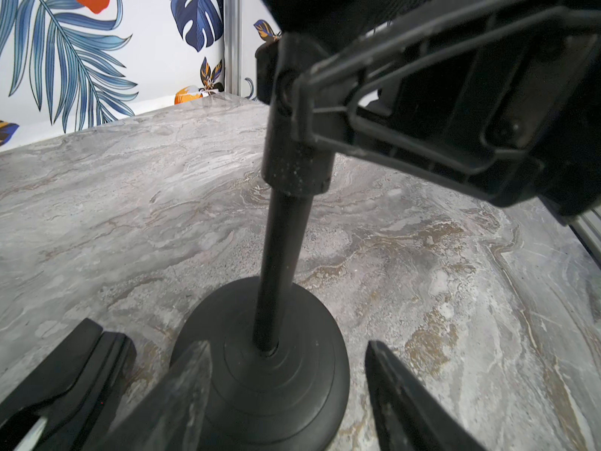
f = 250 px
### Need depth of the upright black pole at column 283, row 249 from the camera.
(1) 0.234 metres
(2) 0.153 metres
(3) 0.360 metres
(4) 0.099 metres
4

### Pixel column 250, row 238 — depth?
(1) 0.254 metres
(2) 0.126 metres
1

### i need the depth for pixel column 351, row 425
(1) 0.157 metres
(2) 0.701 metres
(3) 0.332 metres
1

### Find out if pixel column 565, row 232 is farther than 0.2 metres from the camera
(1) No
(2) Yes
2

### Camera-to-pixel column 241, row 140 range?
(1) 0.162 metres
(2) 0.421 metres
(3) 0.679 metres
(4) 0.262 metres
2

